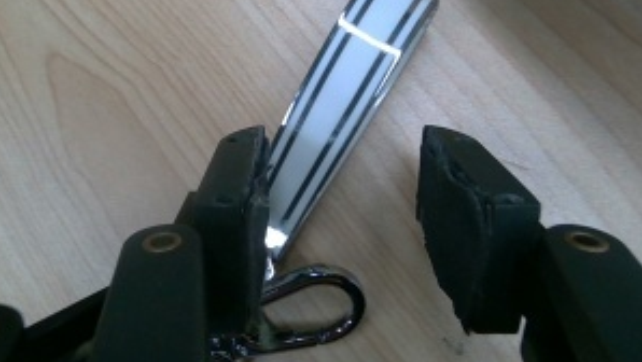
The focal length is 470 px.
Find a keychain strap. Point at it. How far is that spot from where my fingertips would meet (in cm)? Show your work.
Where the fingertips would meet: at (344, 167), depth: about 11.2 cm
Keychain strap: at (350, 87), depth: about 10.3 cm
Forward = object depth - fingertip depth = 10.3 - 11.2 = -0.9 cm
Right of the fingertips: about 0.1 cm
Down from the fingertips: about -1.8 cm
Distance = sqrt(forward^2 + right^2 + down^2) = sqrt((-0.9)^2 + 0.1^2 + (-1.8)^2) = 2.0 cm
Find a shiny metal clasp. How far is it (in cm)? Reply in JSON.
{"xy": [311, 307], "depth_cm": 11.5}
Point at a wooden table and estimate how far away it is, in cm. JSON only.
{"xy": [14, 76], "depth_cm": 13.3}
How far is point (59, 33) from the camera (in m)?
0.13
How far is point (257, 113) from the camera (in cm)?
12.5
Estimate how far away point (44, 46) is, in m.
0.13
